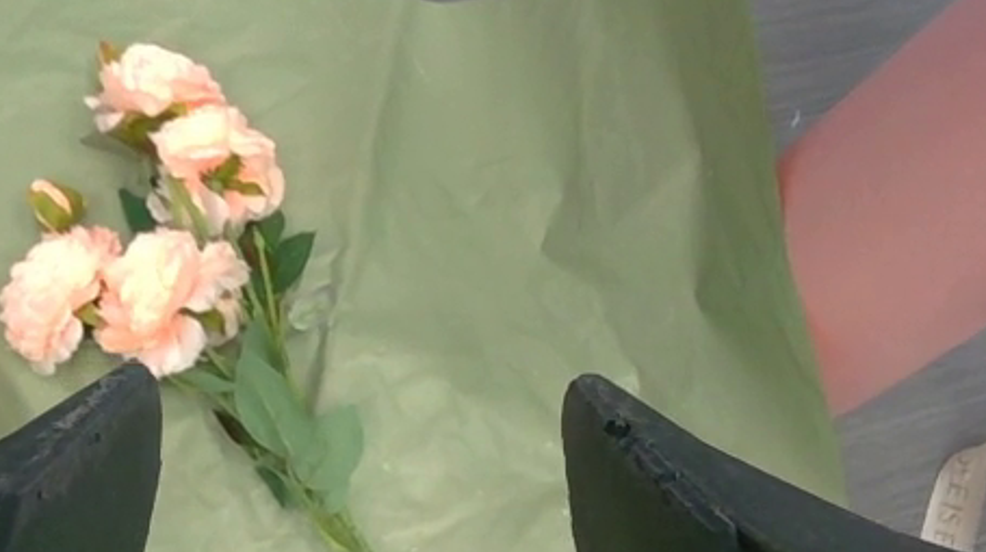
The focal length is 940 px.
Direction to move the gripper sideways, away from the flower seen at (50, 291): right.
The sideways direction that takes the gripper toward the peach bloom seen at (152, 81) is left.
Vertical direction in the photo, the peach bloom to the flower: down.
